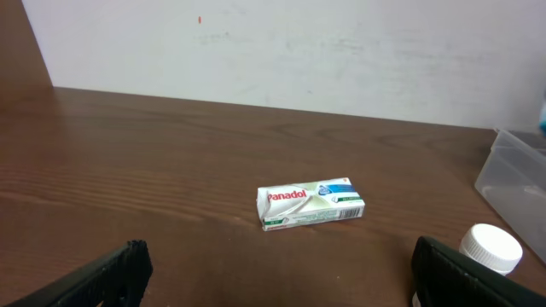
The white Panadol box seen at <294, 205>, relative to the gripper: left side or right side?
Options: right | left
right
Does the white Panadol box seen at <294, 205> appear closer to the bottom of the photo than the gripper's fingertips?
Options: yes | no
no
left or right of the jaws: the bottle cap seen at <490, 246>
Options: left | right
right
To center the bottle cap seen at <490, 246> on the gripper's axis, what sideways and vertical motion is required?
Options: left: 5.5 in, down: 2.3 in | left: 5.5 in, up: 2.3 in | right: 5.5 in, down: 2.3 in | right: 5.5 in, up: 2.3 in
right: 5.5 in, down: 2.3 in
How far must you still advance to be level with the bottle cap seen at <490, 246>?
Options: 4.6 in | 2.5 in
2.5 in
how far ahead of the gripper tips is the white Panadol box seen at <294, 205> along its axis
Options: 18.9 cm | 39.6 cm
18.9 cm
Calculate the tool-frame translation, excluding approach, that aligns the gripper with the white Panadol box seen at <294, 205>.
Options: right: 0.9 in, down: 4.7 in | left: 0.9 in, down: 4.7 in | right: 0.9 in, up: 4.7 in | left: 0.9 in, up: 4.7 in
right: 0.9 in, down: 4.7 in
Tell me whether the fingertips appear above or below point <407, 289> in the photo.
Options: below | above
above
